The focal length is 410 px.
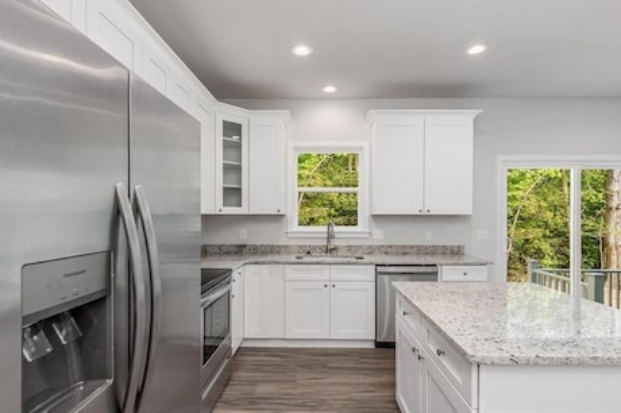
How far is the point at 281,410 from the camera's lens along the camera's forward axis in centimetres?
263

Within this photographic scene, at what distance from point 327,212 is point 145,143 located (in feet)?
12.0

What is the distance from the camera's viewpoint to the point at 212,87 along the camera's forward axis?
14.3ft

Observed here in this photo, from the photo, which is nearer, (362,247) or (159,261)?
(159,261)

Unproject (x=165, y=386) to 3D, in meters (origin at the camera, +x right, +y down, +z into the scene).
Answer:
(-0.44, 0.55, 1.23)

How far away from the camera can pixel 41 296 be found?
2.37 ft

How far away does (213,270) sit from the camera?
314 cm

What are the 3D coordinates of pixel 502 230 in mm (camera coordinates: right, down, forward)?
(2212, 277, 4673)

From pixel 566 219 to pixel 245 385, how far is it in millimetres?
4091

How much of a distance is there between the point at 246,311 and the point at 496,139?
3364mm

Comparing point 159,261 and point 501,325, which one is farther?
point 501,325

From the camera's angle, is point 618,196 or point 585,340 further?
point 618,196

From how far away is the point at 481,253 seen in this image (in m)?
4.64

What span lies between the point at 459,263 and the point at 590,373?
269 cm

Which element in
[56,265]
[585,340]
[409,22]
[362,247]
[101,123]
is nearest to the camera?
[56,265]

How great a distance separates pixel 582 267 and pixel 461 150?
213 centimetres

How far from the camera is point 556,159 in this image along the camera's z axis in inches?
185

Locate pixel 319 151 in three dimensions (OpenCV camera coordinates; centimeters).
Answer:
(10, -62, 471)

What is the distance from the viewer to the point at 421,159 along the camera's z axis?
14.1 ft

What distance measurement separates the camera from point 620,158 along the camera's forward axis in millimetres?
4688

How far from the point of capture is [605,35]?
3.12m

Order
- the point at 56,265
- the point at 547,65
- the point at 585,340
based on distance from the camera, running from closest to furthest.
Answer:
the point at 56,265
the point at 585,340
the point at 547,65

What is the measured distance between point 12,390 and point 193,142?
103cm
